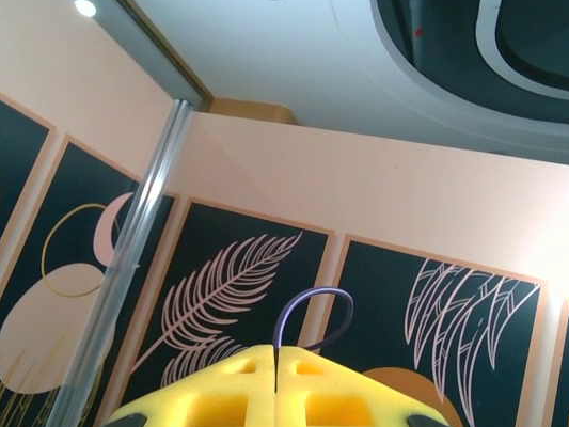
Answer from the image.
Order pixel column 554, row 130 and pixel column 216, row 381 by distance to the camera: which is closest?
pixel column 216, row 381
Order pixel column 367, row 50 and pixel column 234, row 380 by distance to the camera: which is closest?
pixel column 234, row 380
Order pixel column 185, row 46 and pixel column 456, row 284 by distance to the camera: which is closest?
pixel column 456, row 284
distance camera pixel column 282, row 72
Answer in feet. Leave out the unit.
9.2
